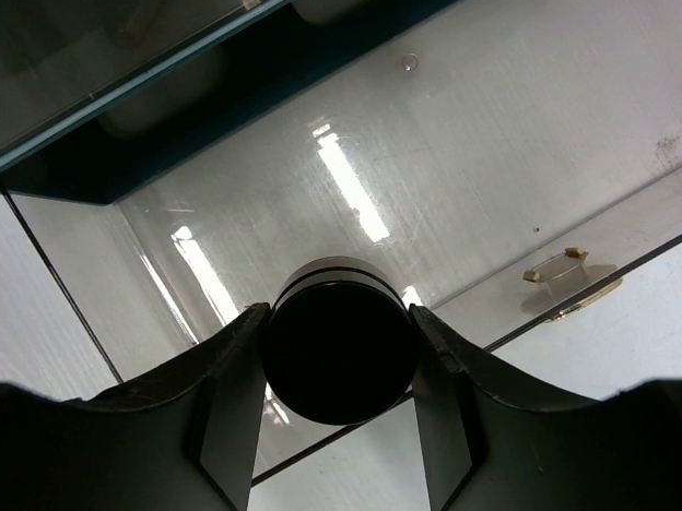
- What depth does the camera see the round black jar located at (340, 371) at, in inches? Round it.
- 5 inches.
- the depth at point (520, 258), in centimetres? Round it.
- 21 centimetres.
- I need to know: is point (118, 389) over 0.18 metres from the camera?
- No.
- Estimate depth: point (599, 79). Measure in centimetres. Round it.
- 21 centimetres.
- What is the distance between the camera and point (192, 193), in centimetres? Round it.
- 21 centimetres.
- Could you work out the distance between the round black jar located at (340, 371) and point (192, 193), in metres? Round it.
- 0.13 metres.
